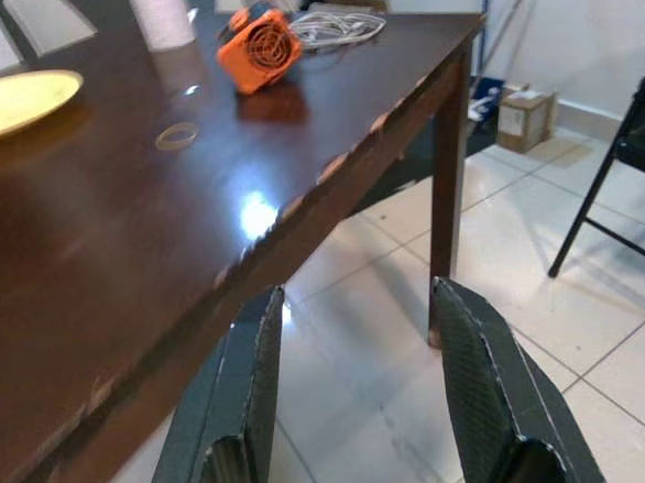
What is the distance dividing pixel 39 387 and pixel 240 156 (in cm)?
23.8

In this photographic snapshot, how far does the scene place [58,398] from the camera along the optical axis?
8.87 inches

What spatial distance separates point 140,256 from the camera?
311mm

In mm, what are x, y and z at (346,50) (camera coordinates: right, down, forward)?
(30, -251, 580)

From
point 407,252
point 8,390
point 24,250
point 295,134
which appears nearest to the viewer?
point 8,390

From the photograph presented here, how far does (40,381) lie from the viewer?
23.6 cm

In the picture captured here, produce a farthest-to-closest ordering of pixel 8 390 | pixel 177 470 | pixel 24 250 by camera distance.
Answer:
pixel 24 250, pixel 8 390, pixel 177 470

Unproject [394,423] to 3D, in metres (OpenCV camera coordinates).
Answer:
(0.145, 0.369, 0.914)

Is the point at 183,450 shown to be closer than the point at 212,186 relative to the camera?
Yes

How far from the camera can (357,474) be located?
2.798ft

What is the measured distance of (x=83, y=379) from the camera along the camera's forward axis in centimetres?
23.3

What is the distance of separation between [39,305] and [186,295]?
0.099 m

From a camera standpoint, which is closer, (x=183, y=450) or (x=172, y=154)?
(x=183, y=450)

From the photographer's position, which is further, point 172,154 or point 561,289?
point 561,289

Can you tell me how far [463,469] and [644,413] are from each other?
101.9 cm

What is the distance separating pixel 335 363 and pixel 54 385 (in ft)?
2.780

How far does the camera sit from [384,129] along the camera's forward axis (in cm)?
41.7

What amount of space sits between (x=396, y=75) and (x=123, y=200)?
314 millimetres

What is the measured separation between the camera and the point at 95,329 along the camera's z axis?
0.260m

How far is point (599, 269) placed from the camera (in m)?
1.137

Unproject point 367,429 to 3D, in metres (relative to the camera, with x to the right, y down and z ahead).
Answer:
(0.089, 0.382, 0.912)

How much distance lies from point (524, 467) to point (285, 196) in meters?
0.284

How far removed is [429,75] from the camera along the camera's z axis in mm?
482
